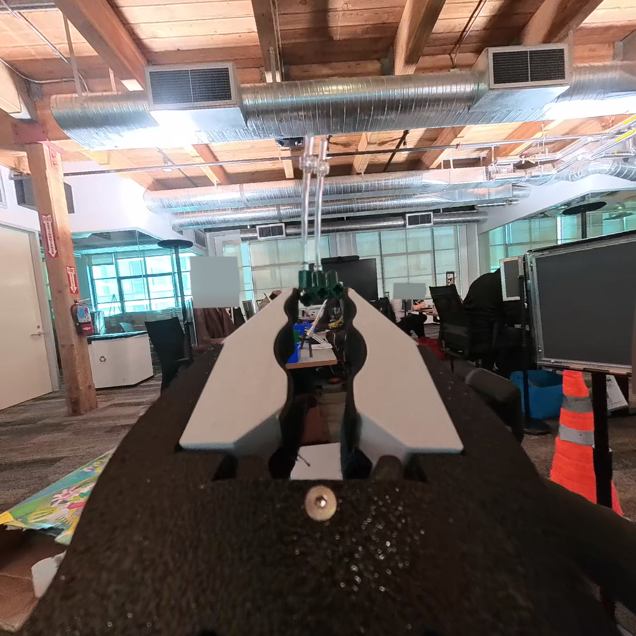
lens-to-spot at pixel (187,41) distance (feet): 8
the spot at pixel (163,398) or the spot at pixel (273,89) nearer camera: spot at pixel (163,398)
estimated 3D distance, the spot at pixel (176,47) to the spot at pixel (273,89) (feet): 4
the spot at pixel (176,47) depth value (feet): 8
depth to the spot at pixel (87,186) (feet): 13
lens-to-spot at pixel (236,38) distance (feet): 8
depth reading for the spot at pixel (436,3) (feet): 6
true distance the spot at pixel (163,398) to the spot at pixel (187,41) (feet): 12
